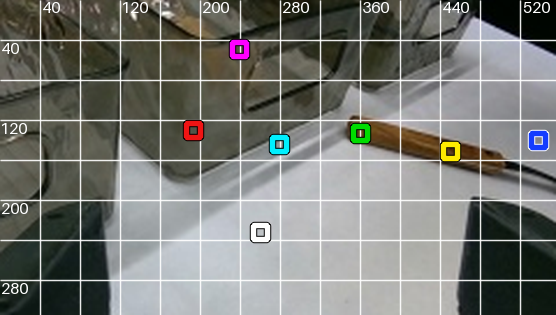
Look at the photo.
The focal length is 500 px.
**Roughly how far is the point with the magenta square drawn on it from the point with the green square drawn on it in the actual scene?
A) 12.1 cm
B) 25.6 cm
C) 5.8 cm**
A

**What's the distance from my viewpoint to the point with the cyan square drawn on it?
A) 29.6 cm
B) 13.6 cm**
A

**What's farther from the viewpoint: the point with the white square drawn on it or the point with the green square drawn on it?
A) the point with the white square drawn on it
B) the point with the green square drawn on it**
B

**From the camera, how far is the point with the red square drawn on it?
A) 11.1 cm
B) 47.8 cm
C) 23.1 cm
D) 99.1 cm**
C

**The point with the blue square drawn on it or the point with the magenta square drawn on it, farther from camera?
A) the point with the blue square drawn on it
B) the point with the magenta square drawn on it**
A

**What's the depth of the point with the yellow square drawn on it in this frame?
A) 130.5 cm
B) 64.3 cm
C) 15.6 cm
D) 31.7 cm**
D

